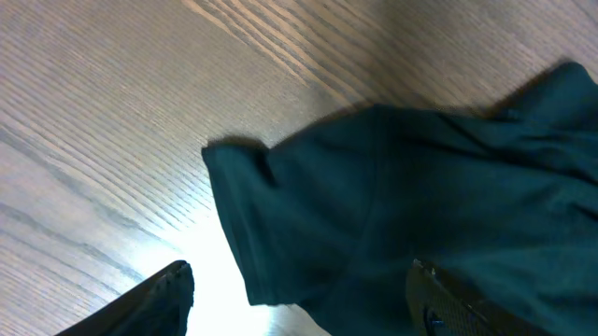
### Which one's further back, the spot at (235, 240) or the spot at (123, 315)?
The spot at (235, 240)

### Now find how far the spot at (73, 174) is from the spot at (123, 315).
27.2 cm

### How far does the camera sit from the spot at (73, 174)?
27.2 cm

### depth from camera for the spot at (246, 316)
28.8 cm

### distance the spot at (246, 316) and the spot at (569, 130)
34.5 cm

